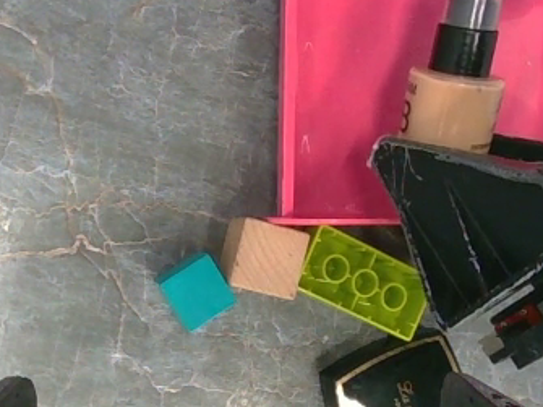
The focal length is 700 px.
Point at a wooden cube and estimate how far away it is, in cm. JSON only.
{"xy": [265, 247], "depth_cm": 29.9}
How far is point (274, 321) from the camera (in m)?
0.334
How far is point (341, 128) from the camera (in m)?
0.324
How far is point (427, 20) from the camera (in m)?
0.327
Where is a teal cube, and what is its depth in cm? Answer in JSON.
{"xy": [192, 284], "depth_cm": 29.7}
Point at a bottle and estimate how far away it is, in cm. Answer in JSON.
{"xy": [454, 93], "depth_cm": 25.5}
